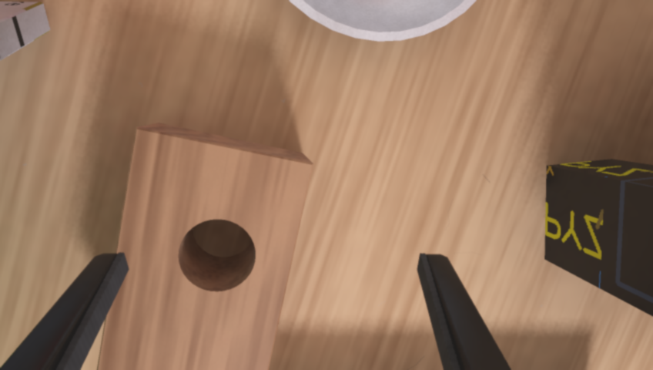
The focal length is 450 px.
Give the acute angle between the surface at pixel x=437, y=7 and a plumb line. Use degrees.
About 37 degrees

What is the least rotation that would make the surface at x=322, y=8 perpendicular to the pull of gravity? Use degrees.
About 56 degrees

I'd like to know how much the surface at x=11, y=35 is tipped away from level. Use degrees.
About 90 degrees

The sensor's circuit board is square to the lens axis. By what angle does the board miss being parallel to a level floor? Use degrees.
About 13 degrees

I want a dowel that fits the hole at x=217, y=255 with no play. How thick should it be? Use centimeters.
About 2.5 centimeters

